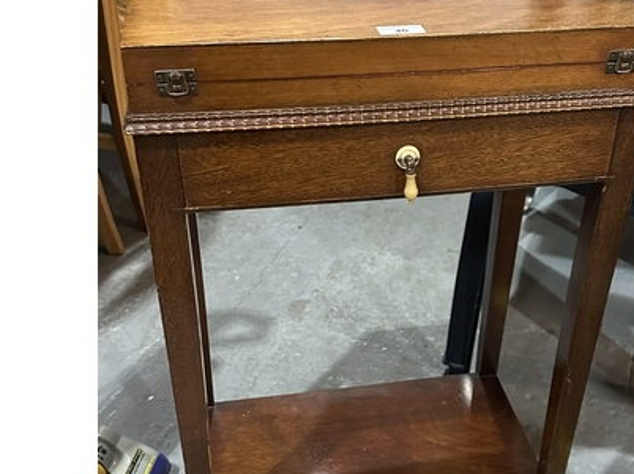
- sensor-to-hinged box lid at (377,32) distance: 101.2 cm
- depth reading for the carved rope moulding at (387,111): 103.5 cm
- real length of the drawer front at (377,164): 38.8 cm
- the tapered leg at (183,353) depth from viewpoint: 114.1 cm
